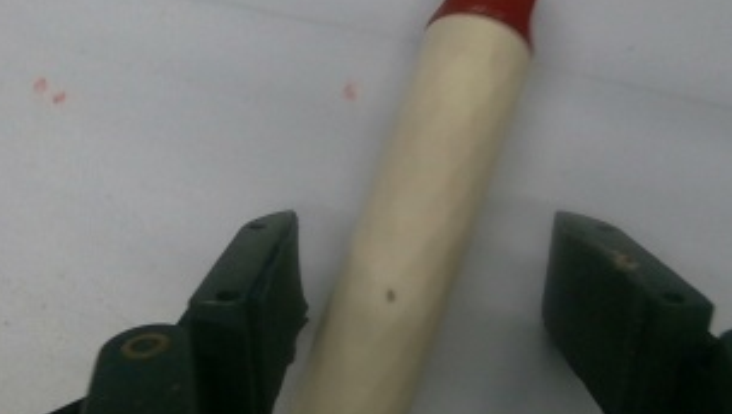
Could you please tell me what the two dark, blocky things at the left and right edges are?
Gripper fingers
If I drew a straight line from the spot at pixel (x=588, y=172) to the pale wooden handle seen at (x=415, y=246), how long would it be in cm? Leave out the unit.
4.9
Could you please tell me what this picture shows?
A pale, wood-like rod with a red part at its top end lies on a whitish surface between two dark gripper fingers.
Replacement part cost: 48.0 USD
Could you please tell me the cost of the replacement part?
48.0 USD
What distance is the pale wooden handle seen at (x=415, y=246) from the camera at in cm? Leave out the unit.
10.2
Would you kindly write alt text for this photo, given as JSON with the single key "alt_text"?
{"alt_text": "Close-up of a pale cylindrical rod with a red end on a whitish surface, between two dark gripper fingers"}
